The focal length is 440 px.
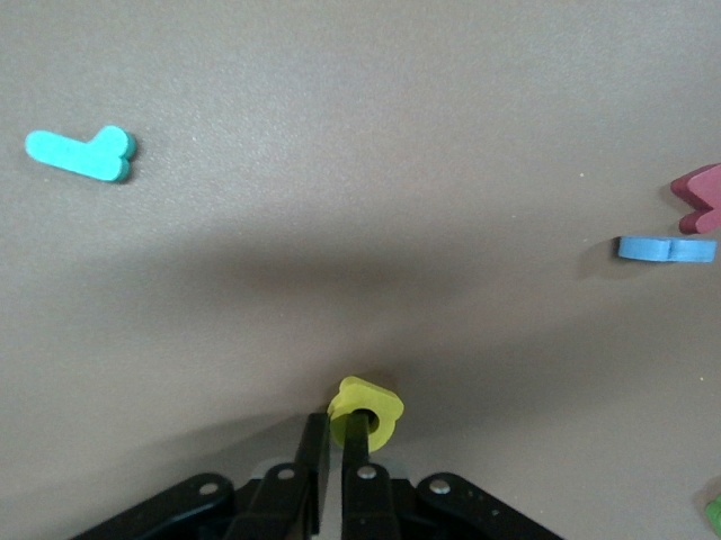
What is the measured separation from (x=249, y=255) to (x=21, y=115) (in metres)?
0.078

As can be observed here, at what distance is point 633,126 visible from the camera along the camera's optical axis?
16.9cm

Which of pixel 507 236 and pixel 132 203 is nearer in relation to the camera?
pixel 132 203

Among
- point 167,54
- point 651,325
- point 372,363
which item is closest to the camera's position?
point 167,54

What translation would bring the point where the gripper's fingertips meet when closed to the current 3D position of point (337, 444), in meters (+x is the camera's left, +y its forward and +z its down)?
(0.000, -0.001, 0.002)

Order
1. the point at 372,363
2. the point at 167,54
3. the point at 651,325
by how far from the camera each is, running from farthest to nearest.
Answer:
the point at 651,325, the point at 372,363, the point at 167,54

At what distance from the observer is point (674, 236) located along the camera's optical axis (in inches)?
7.13

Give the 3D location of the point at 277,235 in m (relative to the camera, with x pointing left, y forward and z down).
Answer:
(0.029, 0.149, -0.013)

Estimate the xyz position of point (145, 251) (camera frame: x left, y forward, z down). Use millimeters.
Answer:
(71, 142, -8)

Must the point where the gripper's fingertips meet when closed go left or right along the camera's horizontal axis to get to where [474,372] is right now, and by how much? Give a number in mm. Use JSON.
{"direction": "right", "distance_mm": 54}

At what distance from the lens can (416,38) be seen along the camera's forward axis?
0.485 ft

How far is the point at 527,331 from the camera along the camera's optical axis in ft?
0.571

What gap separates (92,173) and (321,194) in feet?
0.228

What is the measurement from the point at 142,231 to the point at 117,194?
1.4 centimetres

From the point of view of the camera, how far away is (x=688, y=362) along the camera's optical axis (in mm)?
193

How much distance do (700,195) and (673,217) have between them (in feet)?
0.040

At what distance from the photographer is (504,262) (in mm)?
167

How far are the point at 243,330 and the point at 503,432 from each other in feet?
0.369

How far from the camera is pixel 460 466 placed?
0.583 ft

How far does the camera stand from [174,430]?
0.500 ft

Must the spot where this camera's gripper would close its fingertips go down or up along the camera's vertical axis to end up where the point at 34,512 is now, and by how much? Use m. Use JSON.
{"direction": "down", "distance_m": 0.019}

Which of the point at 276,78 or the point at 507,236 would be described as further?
the point at 507,236

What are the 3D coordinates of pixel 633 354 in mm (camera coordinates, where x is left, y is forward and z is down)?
(-116, 186, 34)

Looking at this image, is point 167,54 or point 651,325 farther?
point 651,325

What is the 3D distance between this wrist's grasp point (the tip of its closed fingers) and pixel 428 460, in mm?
40

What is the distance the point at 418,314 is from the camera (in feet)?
0.537
